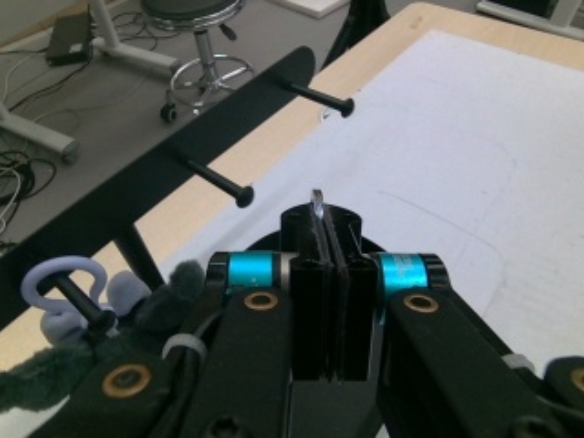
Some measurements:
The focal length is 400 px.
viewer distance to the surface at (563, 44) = 58 centimeters
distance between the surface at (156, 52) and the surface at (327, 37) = 83 centimeters
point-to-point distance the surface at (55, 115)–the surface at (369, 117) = 158 centimeters
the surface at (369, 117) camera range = 47 centimeters
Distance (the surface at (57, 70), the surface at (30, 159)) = 64 centimeters
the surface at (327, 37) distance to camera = 189 centimeters
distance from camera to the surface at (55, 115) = 159 centimeters
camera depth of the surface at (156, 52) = 189 centimeters
